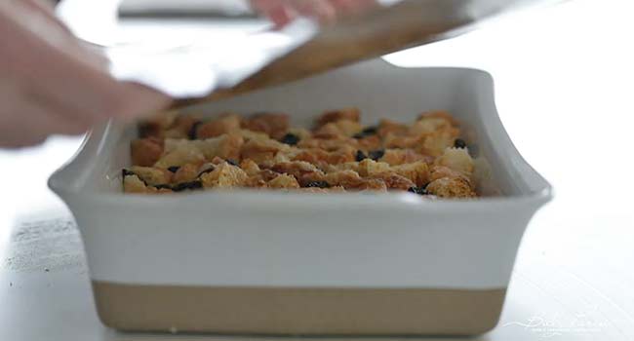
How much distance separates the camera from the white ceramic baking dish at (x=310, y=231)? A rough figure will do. From the lens, the white ceramic baking dish at (x=310, y=231) is about 83 cm away.
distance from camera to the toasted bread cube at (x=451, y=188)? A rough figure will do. Measured from the camera, the toasted bread cube at (x=451, y=188) is 95 cm away.
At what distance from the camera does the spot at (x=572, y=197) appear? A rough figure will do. Looking through the camera, the spot at (x=572, y=197) is about 110 cm away.
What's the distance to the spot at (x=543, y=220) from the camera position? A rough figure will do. Looking through the camera, the spot at (x=543, y=220) is about 106 cm away.
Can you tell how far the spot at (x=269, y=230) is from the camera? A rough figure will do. Relative to the camera, the spot at (x=269, y=230) sits at a depth of 83 cm.
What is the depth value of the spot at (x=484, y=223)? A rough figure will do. The spot at (x=484, y=223) has a depth from the camera of 83 cm.
